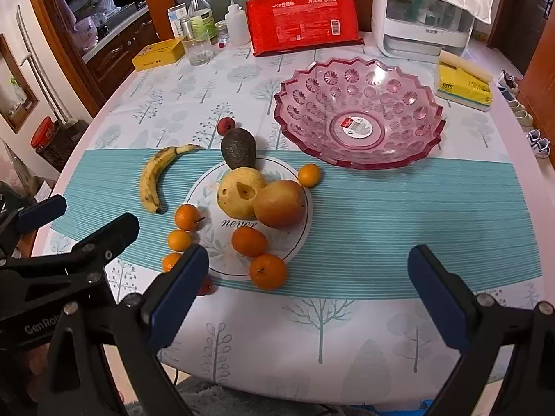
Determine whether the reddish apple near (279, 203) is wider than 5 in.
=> nope
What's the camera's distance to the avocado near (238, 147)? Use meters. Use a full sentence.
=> The avocado near (238, 147) lies at roughly 0.366 m from the camera.
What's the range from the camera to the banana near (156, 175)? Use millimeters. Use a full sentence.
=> From the viewpoint of this photo, the banana near (156, 175) is 380 mm away.
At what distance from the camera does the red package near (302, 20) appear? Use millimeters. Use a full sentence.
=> From the lens, the red package near (302, 20) is about 545 mm away.
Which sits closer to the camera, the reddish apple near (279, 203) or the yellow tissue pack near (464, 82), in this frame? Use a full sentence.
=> Of the reddish apple near (279, 203) and the yellow tissue pack near (464, 82), the lower depth value goes to the reddish apple.
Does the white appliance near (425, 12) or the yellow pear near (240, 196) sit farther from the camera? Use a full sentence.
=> Between the white appliance near (425, 12) and the yellow pear near (240, 196), the greater distance from the camera belongs to the white appliance.
